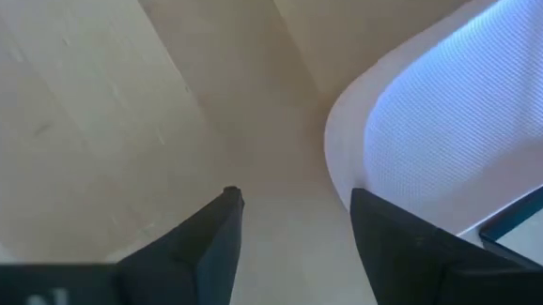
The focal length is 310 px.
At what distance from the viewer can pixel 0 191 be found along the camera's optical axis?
0.365ft

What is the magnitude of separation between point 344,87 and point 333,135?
0.02 m

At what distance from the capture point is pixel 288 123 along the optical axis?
131 mm

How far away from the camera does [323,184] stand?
0.448ft

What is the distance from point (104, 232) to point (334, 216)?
97mm

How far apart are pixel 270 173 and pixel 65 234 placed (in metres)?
0.08

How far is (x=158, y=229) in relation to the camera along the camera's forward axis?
124mm

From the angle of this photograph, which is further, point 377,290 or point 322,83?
point 322,83

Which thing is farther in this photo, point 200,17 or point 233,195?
point 200,17

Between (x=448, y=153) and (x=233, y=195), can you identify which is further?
(x=448, y=153)

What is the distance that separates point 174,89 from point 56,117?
44mm

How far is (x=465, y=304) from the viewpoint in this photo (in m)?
0.05

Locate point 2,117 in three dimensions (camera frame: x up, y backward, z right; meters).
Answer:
(0.013, -0.110, -0.097)

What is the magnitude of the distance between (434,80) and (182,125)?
0.334 feet

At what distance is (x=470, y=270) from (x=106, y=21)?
13.4 centimetres

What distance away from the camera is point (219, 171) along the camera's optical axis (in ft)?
0.42

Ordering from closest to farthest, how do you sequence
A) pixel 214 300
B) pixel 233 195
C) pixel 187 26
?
pixel 214 300 < pixel 233 195 < pixel 187 26

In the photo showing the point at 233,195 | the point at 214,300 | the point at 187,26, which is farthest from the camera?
the point at 187,26

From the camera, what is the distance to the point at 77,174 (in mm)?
116

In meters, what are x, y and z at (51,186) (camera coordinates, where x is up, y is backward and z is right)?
(-0.013, -0.115, -0.084)

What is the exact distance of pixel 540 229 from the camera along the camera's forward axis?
0.499 ft

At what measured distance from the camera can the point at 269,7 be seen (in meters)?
0.12

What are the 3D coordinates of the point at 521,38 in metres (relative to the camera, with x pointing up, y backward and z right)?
(0.045, -0.119, 0.098)
